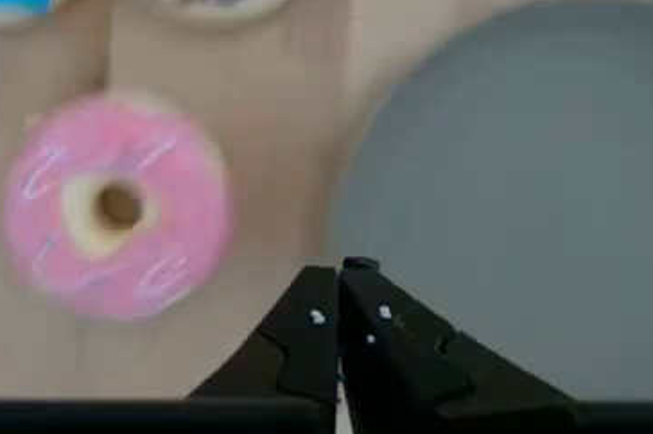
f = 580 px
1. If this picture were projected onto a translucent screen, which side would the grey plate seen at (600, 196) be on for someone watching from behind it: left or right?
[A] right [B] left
B
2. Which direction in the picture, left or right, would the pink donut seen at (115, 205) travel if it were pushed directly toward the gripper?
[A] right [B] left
A
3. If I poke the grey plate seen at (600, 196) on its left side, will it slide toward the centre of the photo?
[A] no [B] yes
A
